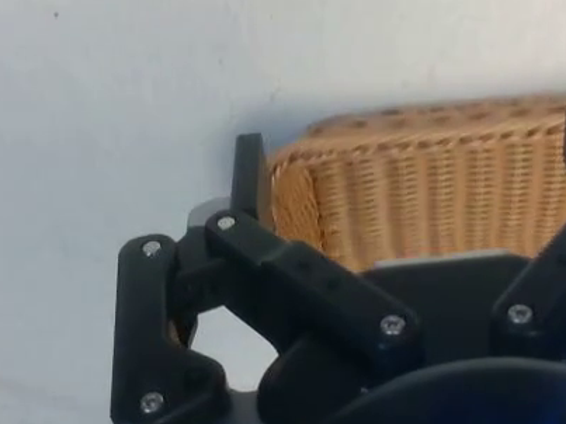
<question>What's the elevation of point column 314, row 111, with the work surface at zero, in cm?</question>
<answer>around 0.0 centimeters</answer>
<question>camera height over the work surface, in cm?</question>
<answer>around 47.5 centimeters</answer>
